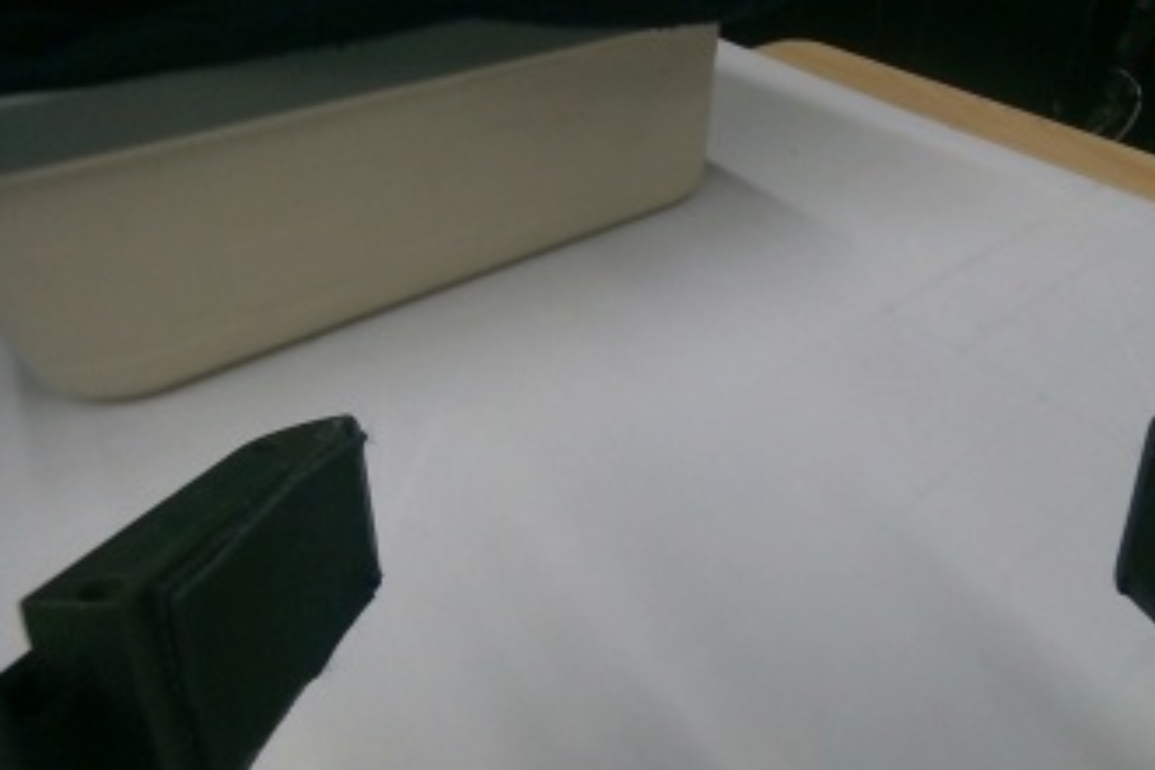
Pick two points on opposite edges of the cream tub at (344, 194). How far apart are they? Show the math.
Actual size ~ 7.9 cm
Opposite edges: (314, 53), (357, 316)
Size in pixels = sqrt((357 - 314)**2 + (316 - 53)**2) = 266 px
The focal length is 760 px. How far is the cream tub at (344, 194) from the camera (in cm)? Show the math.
Distance from the camera = focal length * actual size / size in pixels = 760 * 7.9 / 266 = 22.6 cm
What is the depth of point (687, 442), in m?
0.21
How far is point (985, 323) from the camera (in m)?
0.26
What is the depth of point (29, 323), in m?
0.20
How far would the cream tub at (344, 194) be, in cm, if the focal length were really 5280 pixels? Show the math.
Distance from the camera = focal length * actual size / size in pixels = 5280 * 7.9 / 266 = 156.8 cm
